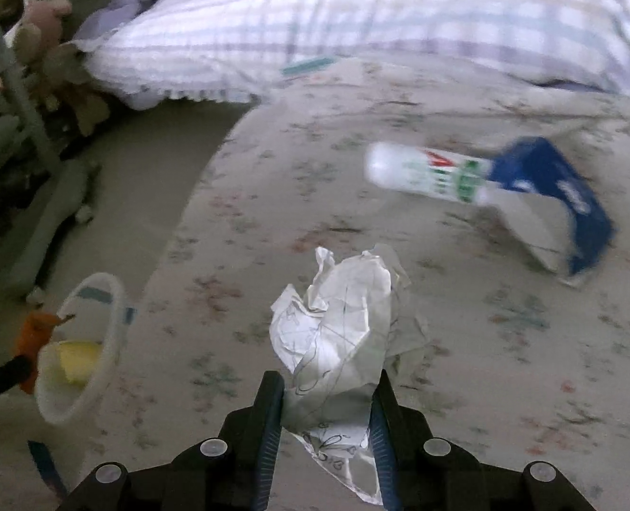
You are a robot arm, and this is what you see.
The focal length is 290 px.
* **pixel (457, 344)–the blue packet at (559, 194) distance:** 12 centimeters.
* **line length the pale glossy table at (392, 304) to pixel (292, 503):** Not in this picture.
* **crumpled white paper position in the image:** (343, 327)
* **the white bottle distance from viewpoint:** 20 centimeters.
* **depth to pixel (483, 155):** 23 centimeters.
